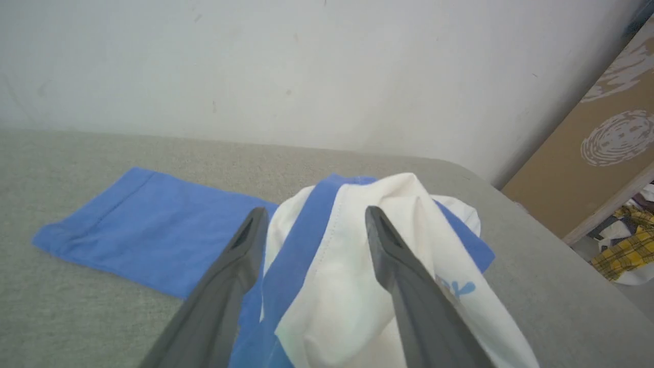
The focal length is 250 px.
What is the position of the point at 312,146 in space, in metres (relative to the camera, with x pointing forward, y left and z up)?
(0.564, 0.027, 0.072)

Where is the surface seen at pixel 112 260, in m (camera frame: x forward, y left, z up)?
(0.155, 0.133, -0.051)

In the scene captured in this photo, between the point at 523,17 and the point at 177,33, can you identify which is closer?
the point at 177,33

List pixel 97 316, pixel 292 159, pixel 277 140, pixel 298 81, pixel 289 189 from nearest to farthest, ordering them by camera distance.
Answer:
pixel 97 316
pixel 289 189
pixel 292 159
pixel 298 81
pixel 277 140

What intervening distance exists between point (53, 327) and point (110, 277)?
33mm

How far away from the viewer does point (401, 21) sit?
451mm

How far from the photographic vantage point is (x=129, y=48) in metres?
0.347

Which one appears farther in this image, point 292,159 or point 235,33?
point 235,33

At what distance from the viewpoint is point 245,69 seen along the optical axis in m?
0.418

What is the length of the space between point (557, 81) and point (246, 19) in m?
0.883

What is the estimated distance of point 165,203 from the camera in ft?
0.662

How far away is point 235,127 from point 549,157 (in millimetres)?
976

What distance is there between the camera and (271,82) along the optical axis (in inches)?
17.58

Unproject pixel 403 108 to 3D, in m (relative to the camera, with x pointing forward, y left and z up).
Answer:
(0.583, -0.182, 0.164)

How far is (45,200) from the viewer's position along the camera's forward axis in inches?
6.93

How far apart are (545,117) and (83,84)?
1.188m

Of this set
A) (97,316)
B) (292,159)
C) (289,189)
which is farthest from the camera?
(292,159)

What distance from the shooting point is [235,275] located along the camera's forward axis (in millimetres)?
74

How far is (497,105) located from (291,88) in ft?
1.927

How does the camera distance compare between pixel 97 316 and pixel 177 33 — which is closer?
pixel 97 316

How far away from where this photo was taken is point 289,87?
18.23 inches

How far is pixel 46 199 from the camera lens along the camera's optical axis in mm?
177

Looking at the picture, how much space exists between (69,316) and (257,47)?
398mm
